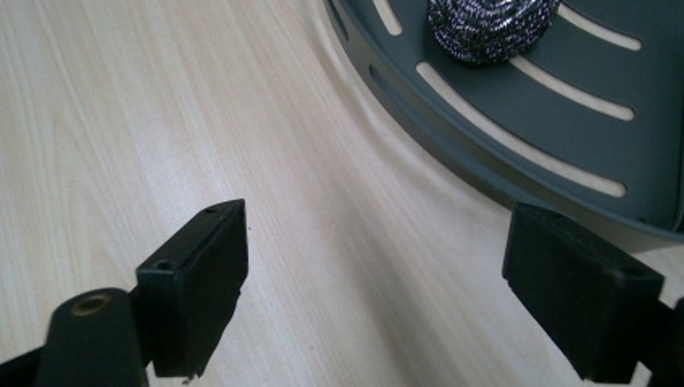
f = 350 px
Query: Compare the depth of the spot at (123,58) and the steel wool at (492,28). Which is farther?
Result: The spot at (123,58)
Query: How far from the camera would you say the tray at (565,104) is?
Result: About 18 cm
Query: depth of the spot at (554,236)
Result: About 8 cm
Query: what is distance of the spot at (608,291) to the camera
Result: About 6 cm
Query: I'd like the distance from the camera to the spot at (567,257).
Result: About 7 cm
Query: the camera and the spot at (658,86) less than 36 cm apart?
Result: Yes
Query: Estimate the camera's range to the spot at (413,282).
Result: About 17 cm
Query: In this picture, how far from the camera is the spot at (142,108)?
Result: About 20 cm
